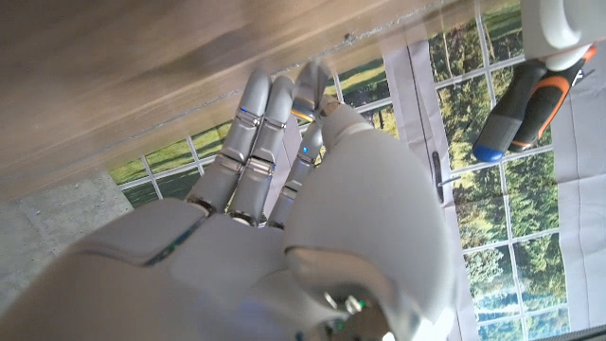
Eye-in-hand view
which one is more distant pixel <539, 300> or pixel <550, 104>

Pixel <539, 300>

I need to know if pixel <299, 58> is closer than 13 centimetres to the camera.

No

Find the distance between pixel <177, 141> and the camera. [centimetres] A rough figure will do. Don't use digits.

Fifty-two centimetres

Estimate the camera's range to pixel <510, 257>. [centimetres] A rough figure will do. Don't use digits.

Fifty-four centimetres

